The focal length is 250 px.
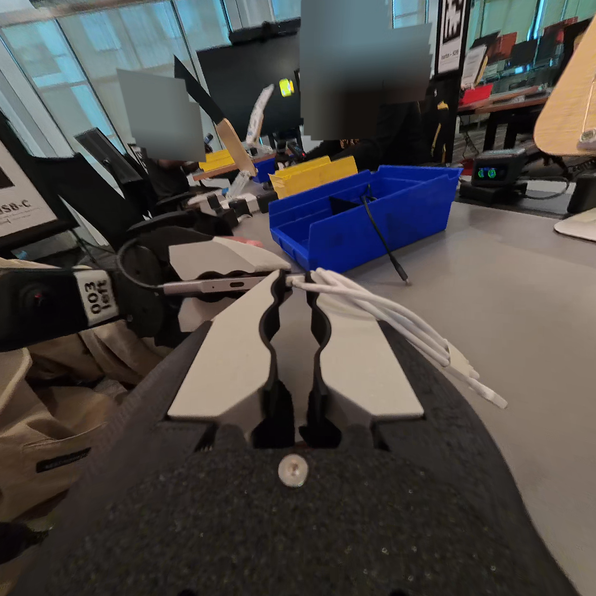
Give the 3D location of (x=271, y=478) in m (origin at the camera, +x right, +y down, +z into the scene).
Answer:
(-0.005, 0.035, 0.049)

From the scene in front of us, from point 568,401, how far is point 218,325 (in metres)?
0.267

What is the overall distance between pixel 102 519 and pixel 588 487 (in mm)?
249

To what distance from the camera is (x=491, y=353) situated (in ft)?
0.785

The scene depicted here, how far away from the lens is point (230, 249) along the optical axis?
16.3 cm

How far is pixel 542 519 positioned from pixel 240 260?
23.6cm

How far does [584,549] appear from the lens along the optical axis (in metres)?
0.133

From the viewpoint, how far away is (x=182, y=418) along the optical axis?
0.207ft

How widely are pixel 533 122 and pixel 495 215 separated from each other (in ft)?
8.189

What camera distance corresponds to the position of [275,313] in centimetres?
10.6

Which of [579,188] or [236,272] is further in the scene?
[579,188]

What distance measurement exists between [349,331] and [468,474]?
4.8cm

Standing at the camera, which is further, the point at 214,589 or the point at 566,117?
the point at 566,117

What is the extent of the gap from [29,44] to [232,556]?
593.3cm

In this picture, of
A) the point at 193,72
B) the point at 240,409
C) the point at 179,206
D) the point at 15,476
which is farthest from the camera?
the point at 193,72

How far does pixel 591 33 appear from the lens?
1.004 ft

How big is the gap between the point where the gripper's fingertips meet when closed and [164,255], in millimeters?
105

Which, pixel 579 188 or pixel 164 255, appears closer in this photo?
pixel 164 255

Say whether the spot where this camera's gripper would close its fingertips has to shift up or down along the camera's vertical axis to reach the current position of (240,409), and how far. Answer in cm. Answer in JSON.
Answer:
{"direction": "down", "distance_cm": 4.5}

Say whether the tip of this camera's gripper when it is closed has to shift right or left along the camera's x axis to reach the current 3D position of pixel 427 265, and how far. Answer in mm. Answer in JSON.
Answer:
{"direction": "right", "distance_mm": 201}

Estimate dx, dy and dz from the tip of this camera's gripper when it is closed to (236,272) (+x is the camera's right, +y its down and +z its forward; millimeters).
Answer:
(-40, -2, 13)

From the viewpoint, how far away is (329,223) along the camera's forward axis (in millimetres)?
357

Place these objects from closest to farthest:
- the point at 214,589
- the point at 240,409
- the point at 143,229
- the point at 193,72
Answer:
the point at 214,589
the point at 240,409
the point at 143,229
the point at 193,72

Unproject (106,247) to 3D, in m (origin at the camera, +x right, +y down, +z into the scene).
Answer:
(-3.026, -0.798, 3.953)

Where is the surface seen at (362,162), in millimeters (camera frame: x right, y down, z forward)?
(281, -594, 1098)

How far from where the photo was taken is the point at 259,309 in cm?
10.1

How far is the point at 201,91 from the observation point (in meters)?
0.934
